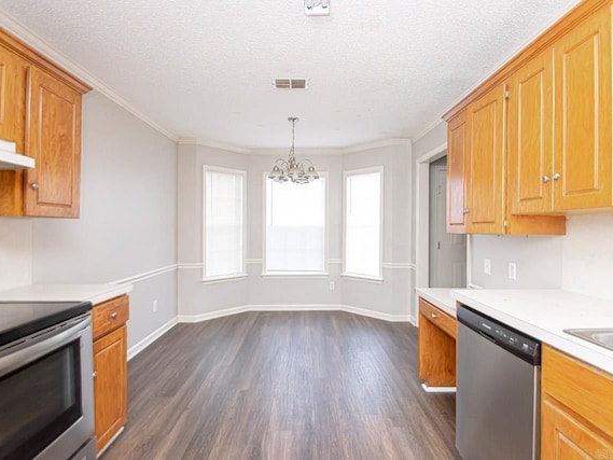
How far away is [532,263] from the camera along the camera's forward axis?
2.27 meters

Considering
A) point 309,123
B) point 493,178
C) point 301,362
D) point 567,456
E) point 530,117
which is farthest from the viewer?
point 309,123

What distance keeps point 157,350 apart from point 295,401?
183cm

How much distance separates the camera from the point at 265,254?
5219 millimetres

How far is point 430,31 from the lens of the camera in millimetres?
2037

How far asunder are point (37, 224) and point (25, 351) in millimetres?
1320

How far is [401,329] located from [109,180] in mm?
3778

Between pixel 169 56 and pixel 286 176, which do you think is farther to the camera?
pixel 286 176

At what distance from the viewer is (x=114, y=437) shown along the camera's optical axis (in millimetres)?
2056

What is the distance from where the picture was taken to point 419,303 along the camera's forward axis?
2769 mm

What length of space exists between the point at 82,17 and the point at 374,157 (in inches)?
146

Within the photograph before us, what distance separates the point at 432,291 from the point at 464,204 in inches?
30.7

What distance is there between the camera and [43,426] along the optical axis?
141 centimetres

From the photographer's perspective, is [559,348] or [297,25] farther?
[297,25]

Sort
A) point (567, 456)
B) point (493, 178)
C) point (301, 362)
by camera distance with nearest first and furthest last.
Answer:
point (567, 456) → point (493, 178) → point (301, 362)

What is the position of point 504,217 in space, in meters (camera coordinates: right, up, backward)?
(1.24, 0.08, -2.03)

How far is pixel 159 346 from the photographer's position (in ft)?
12.0

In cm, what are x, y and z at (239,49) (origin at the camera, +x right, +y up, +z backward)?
(-46, 124, -222)

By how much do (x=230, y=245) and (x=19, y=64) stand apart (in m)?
3.47

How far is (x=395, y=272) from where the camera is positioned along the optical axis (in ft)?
15.2

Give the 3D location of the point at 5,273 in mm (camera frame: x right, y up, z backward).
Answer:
(-1904, -273, -2035)

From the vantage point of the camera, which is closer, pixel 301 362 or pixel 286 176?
pixel 301 362

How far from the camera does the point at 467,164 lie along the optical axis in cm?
243
